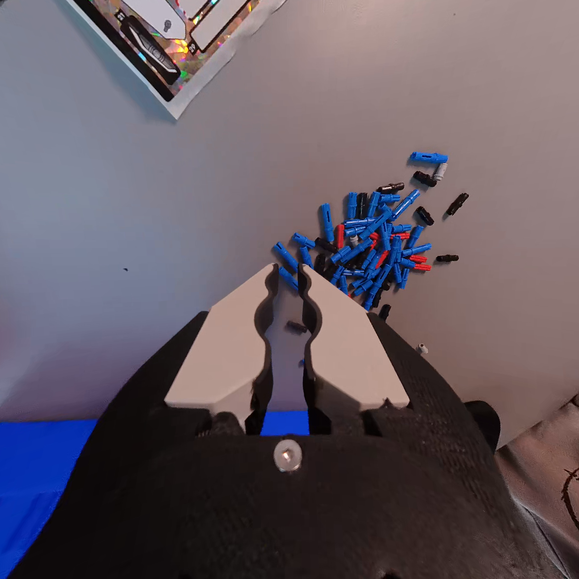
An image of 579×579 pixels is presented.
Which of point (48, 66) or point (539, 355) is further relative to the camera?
point (539, 355)

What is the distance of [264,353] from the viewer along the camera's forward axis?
0.078 metres

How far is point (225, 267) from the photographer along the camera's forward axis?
0.514 ft

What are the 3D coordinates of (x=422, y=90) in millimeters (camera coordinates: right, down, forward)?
(77, -115, 141)

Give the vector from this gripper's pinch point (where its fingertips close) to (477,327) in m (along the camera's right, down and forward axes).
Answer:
(0.181, 0.051, 0.081)

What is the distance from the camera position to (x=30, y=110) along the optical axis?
10.8 centimetres

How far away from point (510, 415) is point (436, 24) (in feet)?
1.359

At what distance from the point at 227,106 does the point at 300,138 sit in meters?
0.041

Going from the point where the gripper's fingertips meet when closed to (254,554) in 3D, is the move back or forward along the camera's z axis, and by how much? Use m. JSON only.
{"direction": "back", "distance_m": 0.114}

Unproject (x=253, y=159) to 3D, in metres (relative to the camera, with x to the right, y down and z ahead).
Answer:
(-0.020, -0.073, 0.136)

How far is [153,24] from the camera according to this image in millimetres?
103

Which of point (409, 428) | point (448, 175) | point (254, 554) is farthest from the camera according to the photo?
point (448, 175)

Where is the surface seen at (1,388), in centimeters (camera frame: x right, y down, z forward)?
(-18.2, 6.3, 15.4)

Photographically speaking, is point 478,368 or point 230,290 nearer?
point 230,290

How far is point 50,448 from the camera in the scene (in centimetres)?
15.1

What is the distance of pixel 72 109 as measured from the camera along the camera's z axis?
111mm

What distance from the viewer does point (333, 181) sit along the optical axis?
0.493 feet

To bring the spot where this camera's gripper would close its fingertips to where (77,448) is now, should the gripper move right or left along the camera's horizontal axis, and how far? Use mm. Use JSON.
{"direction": "left", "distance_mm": 135}

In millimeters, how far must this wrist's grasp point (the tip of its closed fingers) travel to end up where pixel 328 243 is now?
32

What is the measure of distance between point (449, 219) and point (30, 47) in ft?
0.802

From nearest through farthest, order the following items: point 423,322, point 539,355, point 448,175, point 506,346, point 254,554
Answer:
point 254,554 < point 448,175 < point 423,322 < point 506,346 < point 539,355

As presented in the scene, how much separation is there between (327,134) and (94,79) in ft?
0.372

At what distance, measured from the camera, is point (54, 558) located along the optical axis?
0.040 metres

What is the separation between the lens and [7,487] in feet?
0.421

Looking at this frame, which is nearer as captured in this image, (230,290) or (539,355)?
(230,290)

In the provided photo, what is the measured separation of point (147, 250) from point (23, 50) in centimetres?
9.1
